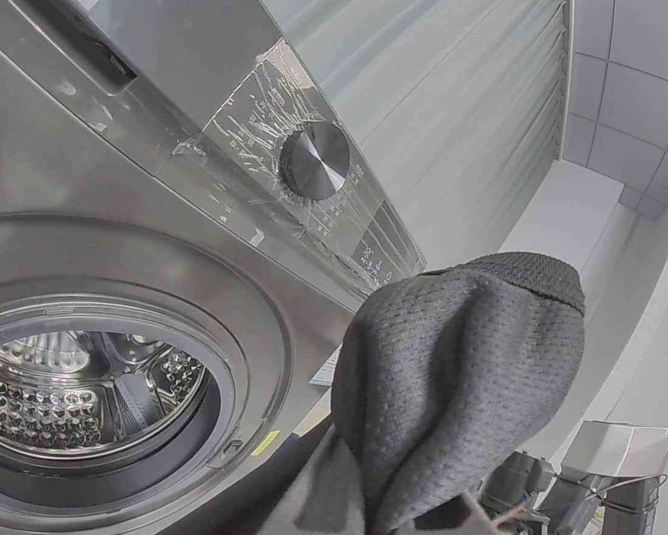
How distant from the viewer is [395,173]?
1094 millimetres

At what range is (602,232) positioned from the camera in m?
2.166

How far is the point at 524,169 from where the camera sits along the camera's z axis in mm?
1969

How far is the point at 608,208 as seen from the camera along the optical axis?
84.61 inches

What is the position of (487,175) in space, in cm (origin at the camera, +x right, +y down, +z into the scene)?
(84.9, -51.0, 159.2)

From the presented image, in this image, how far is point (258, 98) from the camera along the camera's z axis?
18.4cm

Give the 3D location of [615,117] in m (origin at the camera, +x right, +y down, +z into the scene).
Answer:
(2.100, -1.112, 1.671)

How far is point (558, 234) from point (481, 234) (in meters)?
0.984

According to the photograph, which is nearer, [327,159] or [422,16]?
[327,159]

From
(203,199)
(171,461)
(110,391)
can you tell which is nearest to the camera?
(203,199)

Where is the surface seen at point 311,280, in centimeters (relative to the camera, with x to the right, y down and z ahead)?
(-2.2, 1.2, 30.6)

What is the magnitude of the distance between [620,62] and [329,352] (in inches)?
98.60

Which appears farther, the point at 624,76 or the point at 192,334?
the point at 624,76

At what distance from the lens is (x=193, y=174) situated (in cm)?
18.6

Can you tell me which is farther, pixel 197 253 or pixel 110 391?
pixel 110 391

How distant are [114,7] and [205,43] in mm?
53

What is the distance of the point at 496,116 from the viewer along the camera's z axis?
1.360 metres

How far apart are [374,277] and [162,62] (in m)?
0.290

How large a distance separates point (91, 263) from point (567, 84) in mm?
2785

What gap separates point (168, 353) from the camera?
1.954ft

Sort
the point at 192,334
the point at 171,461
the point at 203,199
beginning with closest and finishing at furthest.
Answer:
the point at 203,199 < the point at 192,334 < the point at 171,461

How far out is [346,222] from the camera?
29.3 cm

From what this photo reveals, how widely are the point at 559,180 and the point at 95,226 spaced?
10.611 ft
